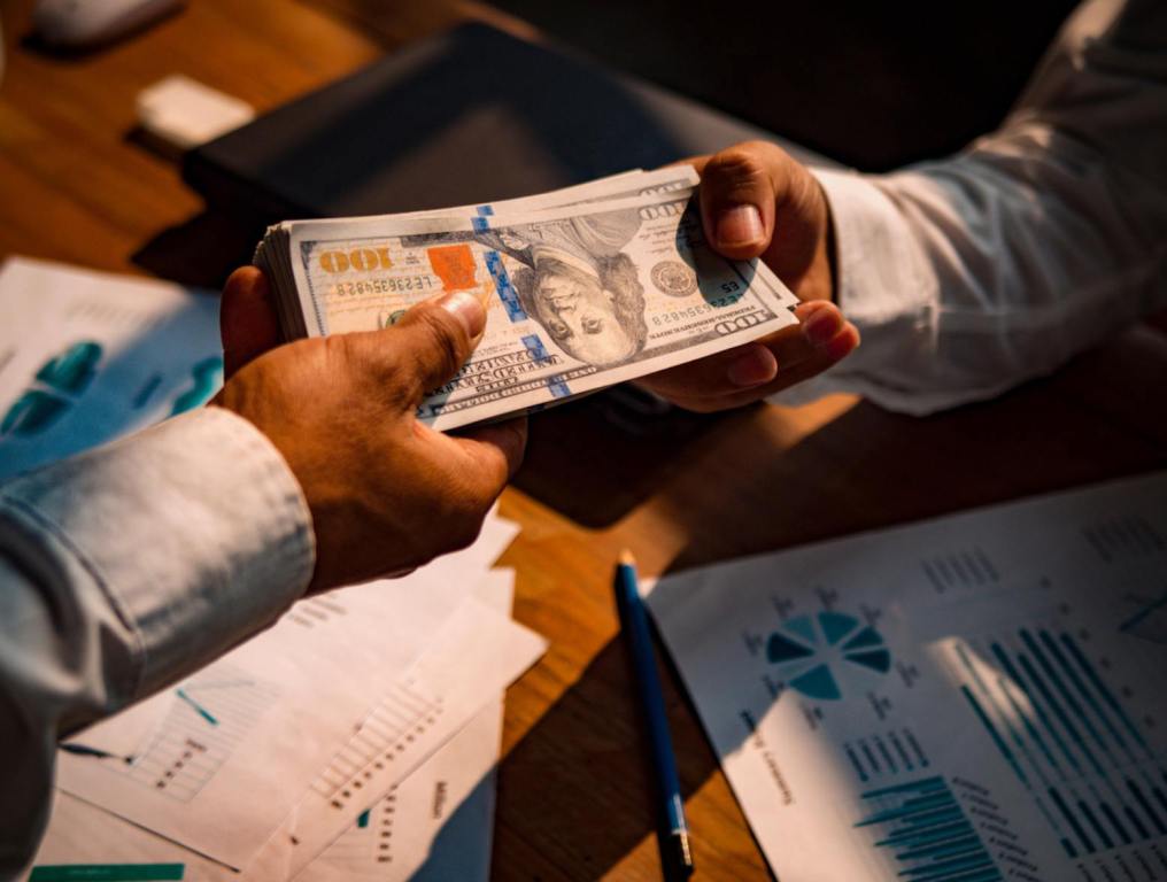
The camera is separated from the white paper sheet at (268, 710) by 20 inches.
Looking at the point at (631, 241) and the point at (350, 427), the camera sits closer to the point at (350, 427).
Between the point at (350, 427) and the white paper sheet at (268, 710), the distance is 7 inches.
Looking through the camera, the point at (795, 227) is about 23 inches away.
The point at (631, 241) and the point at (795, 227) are 4 inches apart.
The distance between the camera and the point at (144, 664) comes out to 15 inches.
